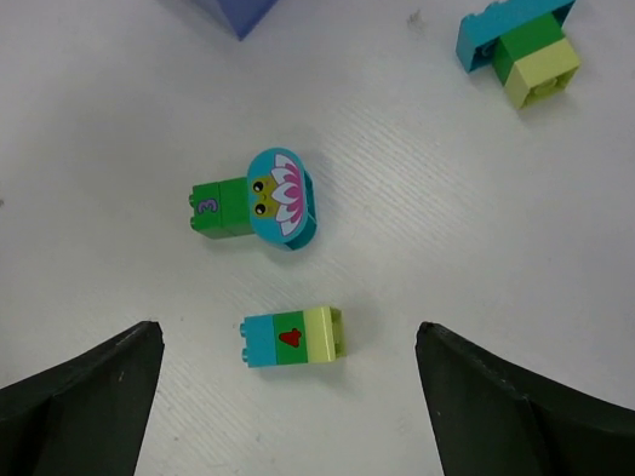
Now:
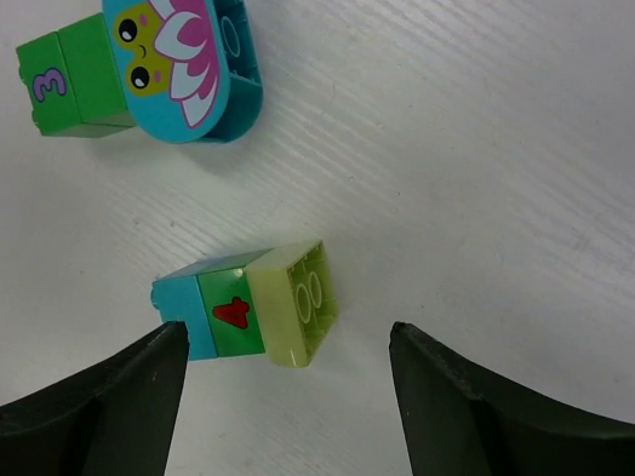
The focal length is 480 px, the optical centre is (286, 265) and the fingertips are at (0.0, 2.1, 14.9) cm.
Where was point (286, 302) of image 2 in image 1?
[326, 329]
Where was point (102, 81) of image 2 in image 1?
[238, 208]
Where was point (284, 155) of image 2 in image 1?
[324, 261]
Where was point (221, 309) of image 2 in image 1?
[284, 335]
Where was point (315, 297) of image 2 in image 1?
[337, 337]
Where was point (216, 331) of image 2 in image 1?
[278, 348]
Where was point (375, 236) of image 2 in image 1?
[371, 310]
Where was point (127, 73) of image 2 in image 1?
[253, 206]
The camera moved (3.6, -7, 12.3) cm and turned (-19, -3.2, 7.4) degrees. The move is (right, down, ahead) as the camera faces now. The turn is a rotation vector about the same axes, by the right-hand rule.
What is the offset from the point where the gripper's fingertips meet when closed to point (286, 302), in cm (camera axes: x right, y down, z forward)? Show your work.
Match in image 1: (326, 329)
Lens distortion: small
Corrected for the turn = (326, 329) rotated by (19, 3.2, -7.4) degrees = (352, 161)
Disparity in y = 161 - 302 = -141 px
Pixels from centre = 161 - 265 = -104 px
Depth = (focal length · move down - pixels from centre · move ahead) / disparity = (480 · (-7) - (-104) · 12.3) / (-141) = (-3360 - (-1279.2)) / (-141) = -2080.8 / (-141) = 14.8 cm
Right of the camera = (x - centre x) · depth / focal length = (286 - 286) · 14.8 / 480 = 0.0 cm
Down from the camera = (y - centre y) · depth / focal length = (302 - 265) · 14.8 / 480 = 1.1 cm
From the fingertips = (right, down, depth) - fingertips = (0.0, 1.1, 14.8) - (0.0, 2.1, 14.9) = (0.0, -1.0, -0.1) cm
Would closing now pinch that exact spot? maybe
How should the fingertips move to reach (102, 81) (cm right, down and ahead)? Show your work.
Match in image 1: (238, 208)
Lens distortion: small
Corrected for the turn = (238, 208) rotated by (19, 3.2, -7.4) degrees = (243, 40)
Disparity in x = 243 - 102 = 141 px
Pixels from centre = 243 - 286 = -43 px
Depth = (focal length · move right - pixels from centre · move ahead) / disparity = (480 · 3.6 - (-43) · 12.3) / 141 = (1728 - (-528.9)) / 141 = 2256.9 / 141 = 16.0 cm
Right of the camera = (x - centre x) · depth / focal length = (102 - 286) · 16.0 / 480 = -6.1 cm
Down from the camera = (y - centre y) · depth / focal length = (81 - 265) · 16.0 / 480 = -6.1 cm
From the fingertips = (right, down, depth) - fingertips = (-6.1, -6.1, 16.0) - (0.0, 2.1, 14.9) = (-6.1, -8.2, 1.1) cm
Would closing now pinch that exact spot? no
